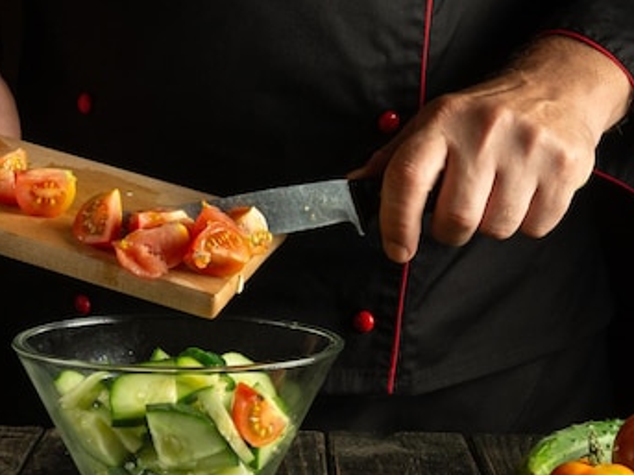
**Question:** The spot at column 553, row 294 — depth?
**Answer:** The depth is 175.8 cm.

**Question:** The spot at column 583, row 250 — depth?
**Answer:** The depth is 179.1 cm.

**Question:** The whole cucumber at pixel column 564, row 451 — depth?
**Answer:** The depth is 140.8 cm.

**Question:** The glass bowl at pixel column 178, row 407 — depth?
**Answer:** The depth is 129.9 cm.

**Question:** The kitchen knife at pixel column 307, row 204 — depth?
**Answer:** The depth is 148.8 cm.

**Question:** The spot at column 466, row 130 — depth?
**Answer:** The depth is 150.0 cm.

